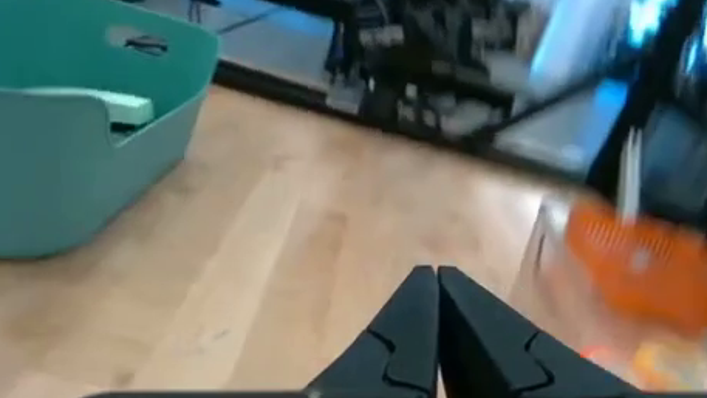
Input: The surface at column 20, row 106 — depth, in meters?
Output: Roughly 0.262 metres
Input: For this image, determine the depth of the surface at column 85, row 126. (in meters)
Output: Roughly 0.295 metres
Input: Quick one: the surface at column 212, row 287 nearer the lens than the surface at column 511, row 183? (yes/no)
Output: Yes
